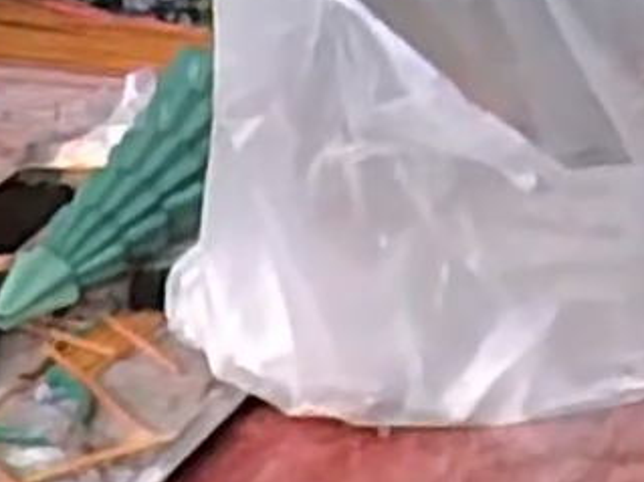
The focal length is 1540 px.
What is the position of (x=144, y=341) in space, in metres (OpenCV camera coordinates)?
(-0.113, 0.064, 0.987)

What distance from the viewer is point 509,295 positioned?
0.84 metres

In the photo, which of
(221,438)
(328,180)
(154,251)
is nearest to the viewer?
(328,180)

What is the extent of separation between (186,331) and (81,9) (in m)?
0.98

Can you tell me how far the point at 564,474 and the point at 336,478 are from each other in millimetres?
118

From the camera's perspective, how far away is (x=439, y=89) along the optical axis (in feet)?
2.25

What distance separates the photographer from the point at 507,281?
0.82 m

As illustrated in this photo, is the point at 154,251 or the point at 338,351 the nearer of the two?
the point at 338,351

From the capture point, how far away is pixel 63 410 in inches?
35.46

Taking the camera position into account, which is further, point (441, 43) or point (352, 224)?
point (441, 43)

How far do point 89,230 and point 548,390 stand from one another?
32.3cm

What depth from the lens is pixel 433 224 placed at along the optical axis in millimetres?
785

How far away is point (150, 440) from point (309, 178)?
0.18 m

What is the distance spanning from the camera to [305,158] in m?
0.78

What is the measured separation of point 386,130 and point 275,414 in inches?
8.70

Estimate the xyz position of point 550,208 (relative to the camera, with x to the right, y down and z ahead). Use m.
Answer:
(0.107, -0.016, 0.734)

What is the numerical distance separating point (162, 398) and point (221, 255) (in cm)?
10.4

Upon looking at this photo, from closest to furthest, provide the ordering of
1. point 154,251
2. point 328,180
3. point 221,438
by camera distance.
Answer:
point 328,180, point 221,438, point 154,251

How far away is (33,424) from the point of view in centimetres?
87.8

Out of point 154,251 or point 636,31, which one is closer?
point 636,31

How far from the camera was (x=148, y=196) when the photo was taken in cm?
105.6

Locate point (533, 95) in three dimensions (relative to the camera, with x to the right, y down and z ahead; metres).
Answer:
(0.126, -0.087, 0.922)

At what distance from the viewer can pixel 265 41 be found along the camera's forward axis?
740 mm
